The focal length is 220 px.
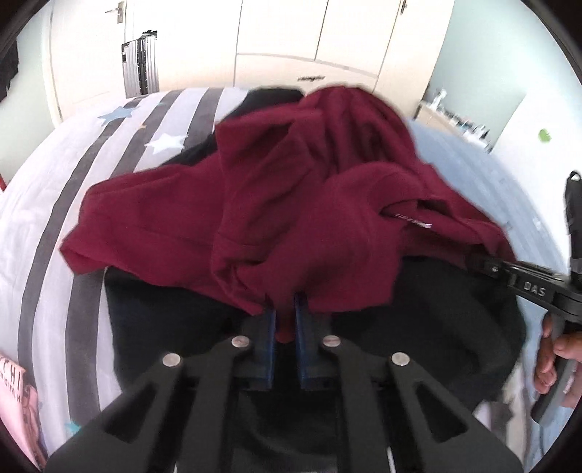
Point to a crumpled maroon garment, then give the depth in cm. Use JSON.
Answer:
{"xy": [291, 203], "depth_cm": 11.9}

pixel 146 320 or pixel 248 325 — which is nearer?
pixel 248 325

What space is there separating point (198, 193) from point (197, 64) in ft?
3.477

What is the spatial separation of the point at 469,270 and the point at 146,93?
4.748ft

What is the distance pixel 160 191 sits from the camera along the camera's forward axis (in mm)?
137

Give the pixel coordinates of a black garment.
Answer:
(436, 320)

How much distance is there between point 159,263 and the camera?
0.128 metres

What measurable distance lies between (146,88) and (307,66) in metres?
0.881

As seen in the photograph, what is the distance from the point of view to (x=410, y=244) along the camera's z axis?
160 millimetres

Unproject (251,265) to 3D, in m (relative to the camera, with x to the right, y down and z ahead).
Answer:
(-0.018, 0.016, 0.121)

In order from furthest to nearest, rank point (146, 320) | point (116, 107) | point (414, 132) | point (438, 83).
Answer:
point (438, 83), point (414, 132), point (116, 107), point (146, 320)

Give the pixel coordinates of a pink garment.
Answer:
[18, 400]

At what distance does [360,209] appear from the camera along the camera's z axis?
11.5cm

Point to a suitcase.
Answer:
[140,65]

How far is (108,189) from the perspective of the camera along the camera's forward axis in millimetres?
139

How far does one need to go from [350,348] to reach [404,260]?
4.71 inches

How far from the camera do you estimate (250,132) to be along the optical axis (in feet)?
0.374

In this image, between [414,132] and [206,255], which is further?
[414,132]

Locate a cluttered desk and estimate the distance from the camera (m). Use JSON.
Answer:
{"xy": [458, 120], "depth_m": 0.862}

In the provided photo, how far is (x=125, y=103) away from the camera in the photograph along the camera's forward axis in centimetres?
35.7

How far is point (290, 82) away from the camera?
92.8 cm

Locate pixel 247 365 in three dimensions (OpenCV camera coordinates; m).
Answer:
(-0.013, 0.046, 0.070)
